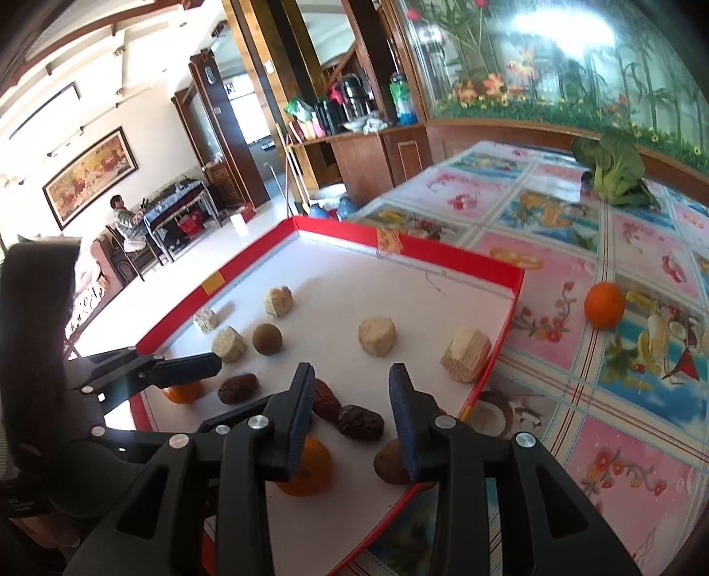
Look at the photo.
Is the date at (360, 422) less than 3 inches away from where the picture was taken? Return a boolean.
false

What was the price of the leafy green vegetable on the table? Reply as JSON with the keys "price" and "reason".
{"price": null, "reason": "can't tell from the photo"}

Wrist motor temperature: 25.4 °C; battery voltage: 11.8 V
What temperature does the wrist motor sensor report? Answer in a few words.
25.4 °C

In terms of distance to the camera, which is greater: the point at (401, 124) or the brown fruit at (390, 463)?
the point at (401, 124)

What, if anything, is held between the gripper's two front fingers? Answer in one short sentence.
The gripper doesn't appear to be holding anything.

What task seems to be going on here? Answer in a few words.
Sorting or picking up food items

